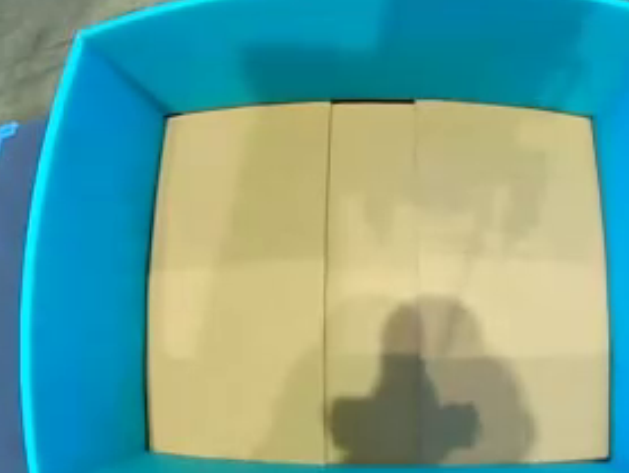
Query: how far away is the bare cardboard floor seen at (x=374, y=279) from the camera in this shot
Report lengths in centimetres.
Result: Estimated at 34.0 centimetres.
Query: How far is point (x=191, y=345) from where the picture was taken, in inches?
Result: Its depth is about 13.8 inches.
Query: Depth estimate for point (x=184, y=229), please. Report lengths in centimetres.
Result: About 37.5 centimetres.
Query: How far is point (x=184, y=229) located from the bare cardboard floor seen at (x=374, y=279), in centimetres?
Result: Looks like 15.6 centimetres.
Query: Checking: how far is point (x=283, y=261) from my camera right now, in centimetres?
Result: Estimated at 35.4 centimetres.
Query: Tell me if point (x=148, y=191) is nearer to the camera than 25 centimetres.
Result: No.
